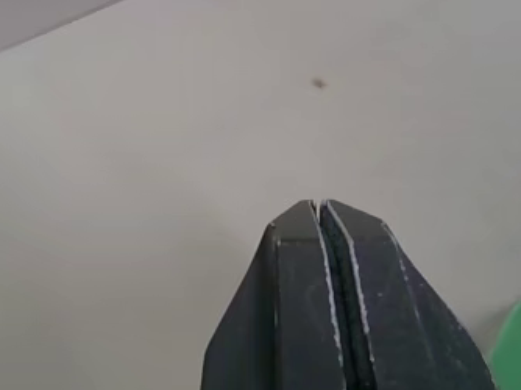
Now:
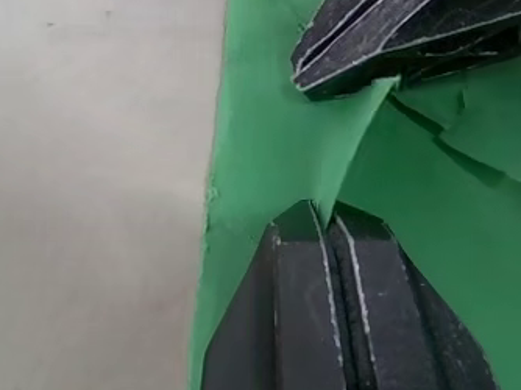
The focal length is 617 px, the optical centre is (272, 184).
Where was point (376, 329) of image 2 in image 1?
on the gripper
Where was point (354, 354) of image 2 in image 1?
on the gripper
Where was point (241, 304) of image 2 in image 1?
on the gripper
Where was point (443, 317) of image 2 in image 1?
on the gripper
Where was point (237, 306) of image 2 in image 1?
on the gripper
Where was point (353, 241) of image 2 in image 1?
on the gripper
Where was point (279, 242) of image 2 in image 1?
on the gripper
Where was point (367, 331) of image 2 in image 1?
on the gripper
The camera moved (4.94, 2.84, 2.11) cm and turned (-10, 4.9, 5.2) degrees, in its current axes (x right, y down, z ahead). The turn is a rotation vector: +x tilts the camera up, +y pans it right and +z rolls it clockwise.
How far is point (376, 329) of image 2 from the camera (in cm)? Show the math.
Match in image 1: it moves with the camera, so can't triangulate
Depth: about 6.5 cm
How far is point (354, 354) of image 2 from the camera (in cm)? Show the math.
Match in image 1: it moves with the camera, so can't triangulate
Depth: about 6.3 cm
